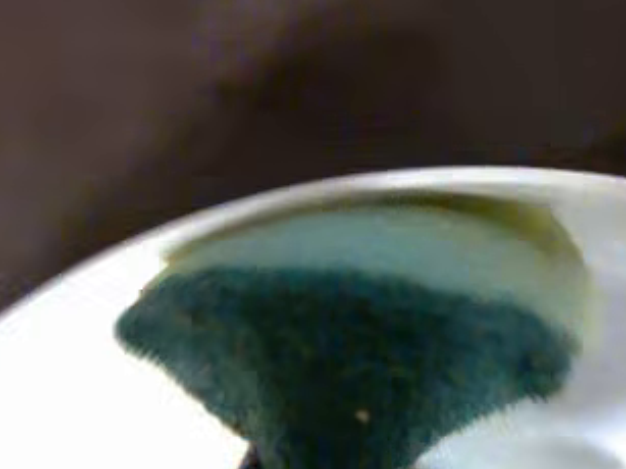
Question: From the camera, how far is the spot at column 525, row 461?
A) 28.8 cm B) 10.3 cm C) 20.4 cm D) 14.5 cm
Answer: B

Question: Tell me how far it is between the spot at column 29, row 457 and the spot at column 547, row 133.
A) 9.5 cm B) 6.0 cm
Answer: A

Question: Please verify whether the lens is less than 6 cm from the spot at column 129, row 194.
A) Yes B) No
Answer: B

